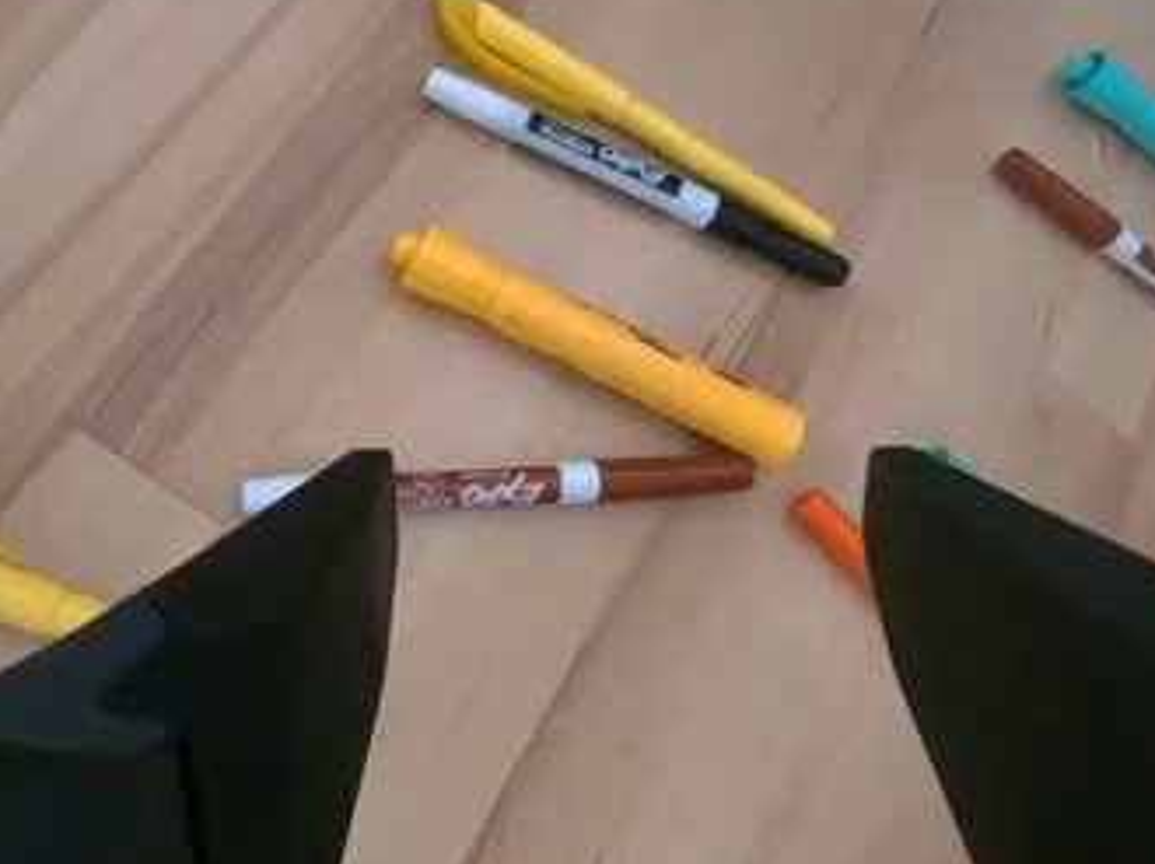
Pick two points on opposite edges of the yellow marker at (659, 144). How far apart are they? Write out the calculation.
True size ≈ 13.2 cm
Edge pixels: (438, 7), (819, 243)
Size in pixels = √((819 − 438)² + (243 − 7)²) = 448 px
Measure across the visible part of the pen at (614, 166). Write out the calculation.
True size ≈ 13.6 cm
Edge pixels: (427, 78), (844, 275)
Size in pixels = √((844 − 427)² + (275 − 78)²) = 461 px
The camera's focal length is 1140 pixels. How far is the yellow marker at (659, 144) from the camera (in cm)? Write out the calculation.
Depth = focal length × true size / size in pixels = 1140 × 13.2 / 448 = 33.6 cm
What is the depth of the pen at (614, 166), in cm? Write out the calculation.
Depth = focal length × true size / size in pixels = 1140 × 13.6 / 461 = 33.6 cm
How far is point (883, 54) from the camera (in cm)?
37.7
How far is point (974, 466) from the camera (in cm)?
34.7
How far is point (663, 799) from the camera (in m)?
0.289
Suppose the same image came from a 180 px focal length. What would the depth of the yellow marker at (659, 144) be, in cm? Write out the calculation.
Depth = focal length × true size / size in pixels = 180 × 13.2 / 448 = 5.3 cm
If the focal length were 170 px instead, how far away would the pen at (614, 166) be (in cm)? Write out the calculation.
Depth = focal length × true size / size in pixels = 170 × 13.6 / 461 = 5.0 cm
